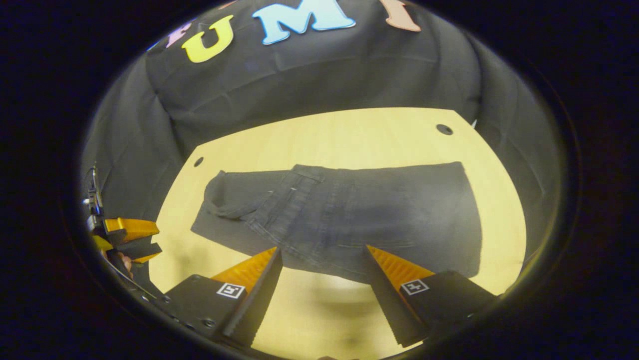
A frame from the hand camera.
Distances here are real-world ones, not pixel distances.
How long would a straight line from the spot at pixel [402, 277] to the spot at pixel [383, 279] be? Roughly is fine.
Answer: 14 mm
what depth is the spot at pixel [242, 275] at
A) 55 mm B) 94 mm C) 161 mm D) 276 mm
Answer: B
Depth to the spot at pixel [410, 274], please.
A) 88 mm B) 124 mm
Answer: A
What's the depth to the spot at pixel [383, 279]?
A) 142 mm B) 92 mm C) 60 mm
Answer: B
